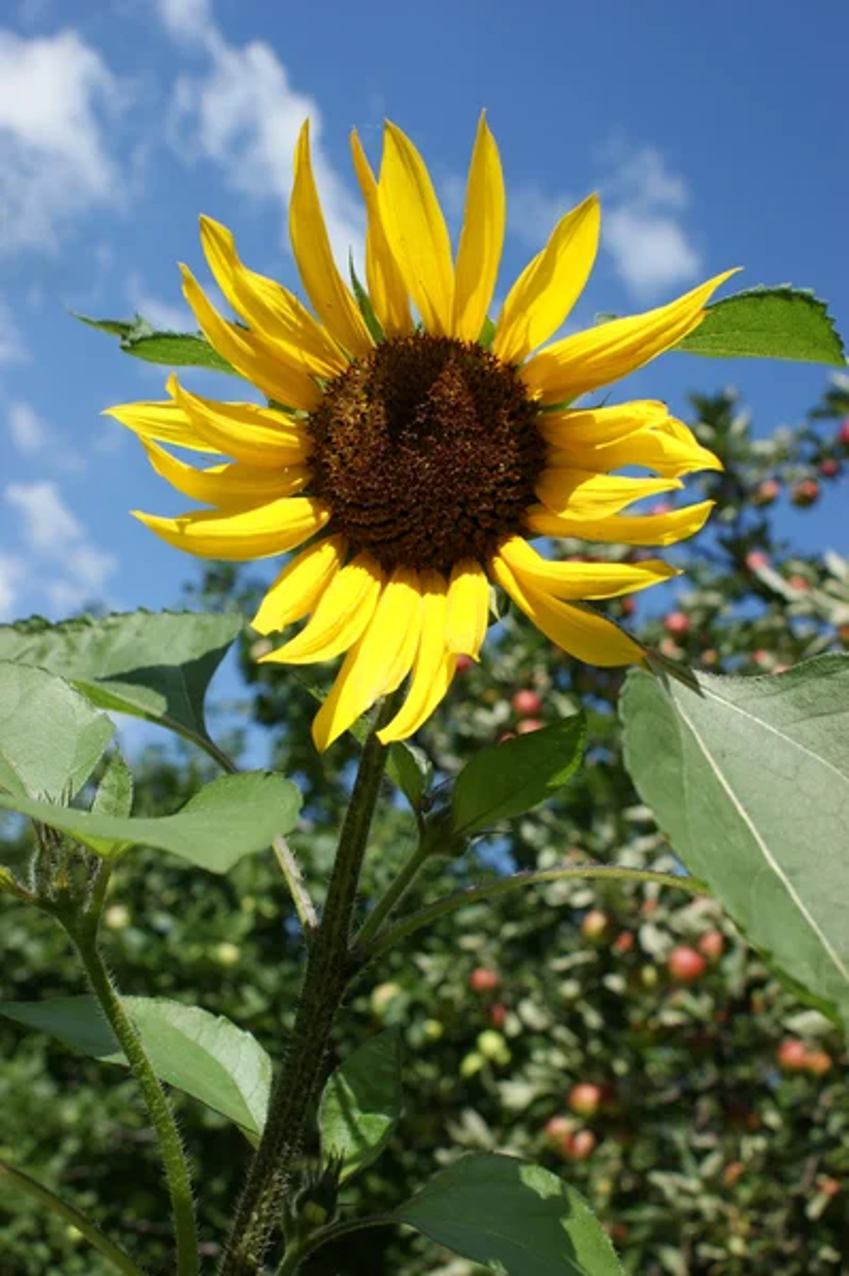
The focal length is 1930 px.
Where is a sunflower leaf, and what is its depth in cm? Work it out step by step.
Pixel: (511, 1219)
Edge pixels: (420, 1191), (613, 1251)
Span in pixels = √((613 − 420)² + (1251 − 1191)²) = 202 px
Physical span ≈ 5.8 cm
Depth = focal length × physical span / span in pixels = 1930 × 5.8 / 202 = 55.4 cm
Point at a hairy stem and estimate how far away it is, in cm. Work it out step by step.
Pixel: (392, 896)
Edge pixels: (358, 949), (426, 845)
Span in pixels = √((426 − 358)² + (949 − 845)²) = 124 px
Physical span ≈ 3.6 cm
Depth = focal length × physical span / span in pixels = 1930 × 3.6 / 124 = 56.0 cm
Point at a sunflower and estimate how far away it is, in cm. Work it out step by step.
Pixel: (422, 437)
Edge pixels: (354, 135), (473, 658)
Span in pixels = √((473 − 354)² + (658 − 135)²) = 536 px
Physical span ≈ 15.8 cm
Depth = focal length × physical span / span in pixels = 1930 × 15.8 / 536 = 56.9 cm
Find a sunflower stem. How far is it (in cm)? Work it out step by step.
Pixel: (147, 1087)
Edge pixels: (84, 917), (198, 1270)
Span in pixels = √((198 − 84)² + (1270 − 917)²) = 371 px
Physical span ≈ 10.1 cm
Depth = focal length × physical span / span in pixels = 1930 × 10.1 / 371 = 52.5 cm
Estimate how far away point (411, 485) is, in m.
0.57
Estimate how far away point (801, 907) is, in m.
0.44
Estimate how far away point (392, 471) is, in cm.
57.6
